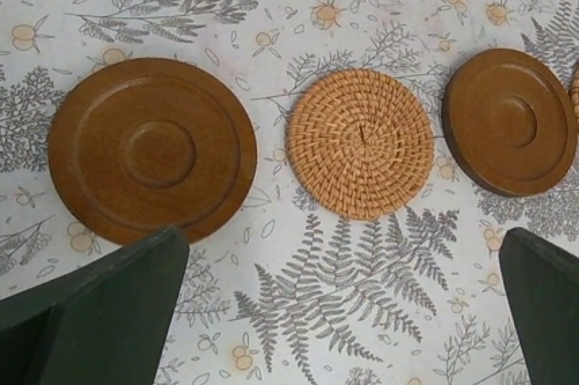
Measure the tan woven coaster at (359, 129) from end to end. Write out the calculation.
True size ~ 9.4 cm
Edge pixels: (312, 88), (410, 198)
Apparent size = sqrt((410 - 312)**2 + (198 - 88)**2) = 147 px
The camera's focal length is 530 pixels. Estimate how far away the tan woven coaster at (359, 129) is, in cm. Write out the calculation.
Depth = focal length * true size / apparent size = 530 * 9.4 / 147 = 33.9 cm
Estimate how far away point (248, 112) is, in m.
0.322
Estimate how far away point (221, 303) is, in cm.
29.5
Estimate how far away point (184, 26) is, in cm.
31.8
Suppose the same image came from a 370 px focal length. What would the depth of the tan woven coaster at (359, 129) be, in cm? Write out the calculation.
Depth = focal length * true size / apparent size = 370 * 9.4 / 147 = 23.7 cm
